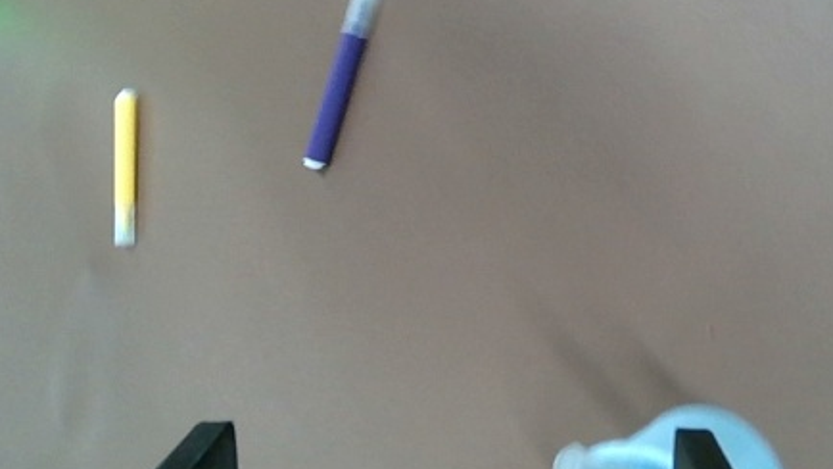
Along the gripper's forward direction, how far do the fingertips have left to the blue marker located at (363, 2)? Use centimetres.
36.6 cm
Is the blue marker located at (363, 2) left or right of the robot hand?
Left
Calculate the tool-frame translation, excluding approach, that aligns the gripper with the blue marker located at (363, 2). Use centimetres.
Left 8.7 cm, up 13.6 cm
